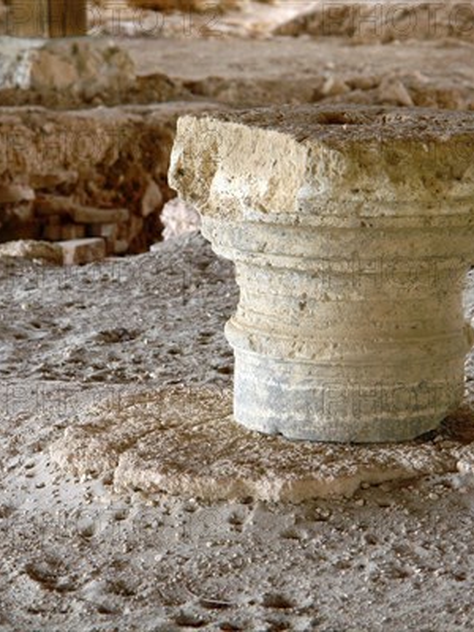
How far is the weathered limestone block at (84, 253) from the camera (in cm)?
860.9
